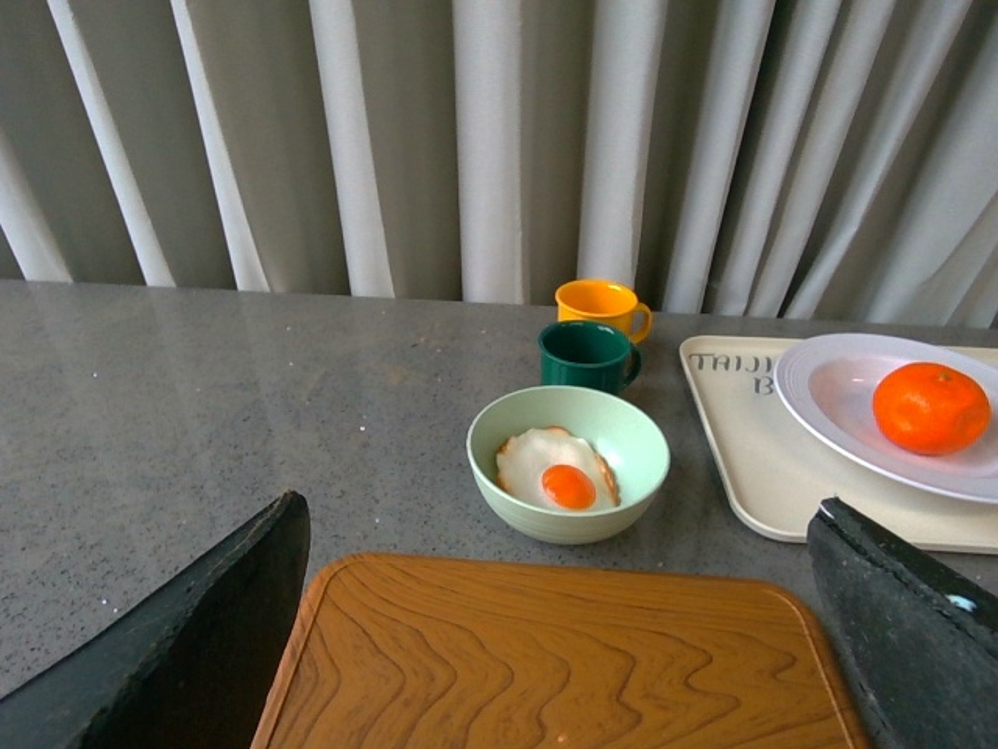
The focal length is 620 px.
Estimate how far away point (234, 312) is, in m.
0.688
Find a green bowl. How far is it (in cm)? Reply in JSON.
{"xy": [632, 443], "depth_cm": 43.0}
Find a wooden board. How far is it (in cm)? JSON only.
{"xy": [414, 651], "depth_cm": 32.3}
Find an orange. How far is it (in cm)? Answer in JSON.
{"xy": [930, 409], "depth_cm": 44.3}
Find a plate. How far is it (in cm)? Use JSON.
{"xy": [827, 375], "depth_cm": 55.6}
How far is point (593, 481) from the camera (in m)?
0.422
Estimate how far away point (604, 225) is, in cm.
64.4
